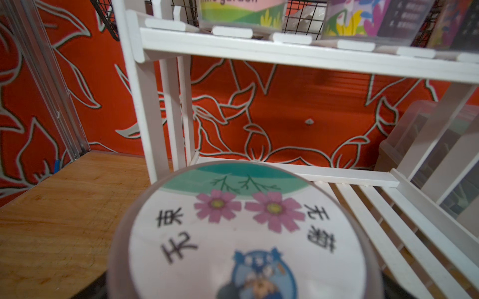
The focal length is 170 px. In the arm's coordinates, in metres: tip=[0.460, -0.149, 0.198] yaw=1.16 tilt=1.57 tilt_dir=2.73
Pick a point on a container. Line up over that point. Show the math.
Container: at (383, 22)
Going straight down, the gripper lands: below the picture
Offset right in the picture ≈ 0.069 m
Offset up in the picture ≈ 0.051 m
Picture right, in the arm's axes = (cos(yaw), sin(yaw)) = (cos(1.16), sin(1.16)) = (0.399, 0.917)
Picture up, in the arm's axes = (-sin(yaw), cos(yaw)) = (-0.917, 0.399)
Move = offset right · picture right + offset up · picture up = 0.069 · (0.399, 0.917) + 0.051 · (-0.917, 0.399) = (-0.019, 0.084) m
New position = tip + move = (0.460, -0.149) + (-0.019, 0.084) = (0.441, -0.065) m
Length of the move = √((-0.019)² + 0.084²) = 0.086 m
Lined up to begin with (within 0.02 m)? 0.086 ≥ 0.02, so no
